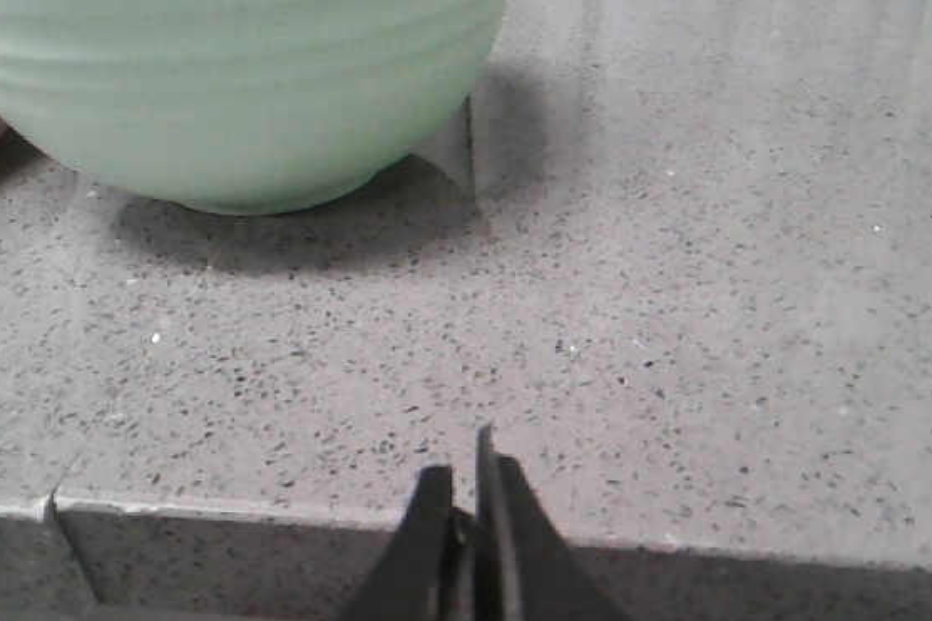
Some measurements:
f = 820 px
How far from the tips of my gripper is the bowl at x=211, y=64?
5.5 inches.
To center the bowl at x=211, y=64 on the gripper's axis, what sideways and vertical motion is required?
2.5 inches to the left / 2.1 inches up.
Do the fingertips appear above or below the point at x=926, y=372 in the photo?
Below.
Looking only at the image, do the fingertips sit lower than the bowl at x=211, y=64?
Yes.
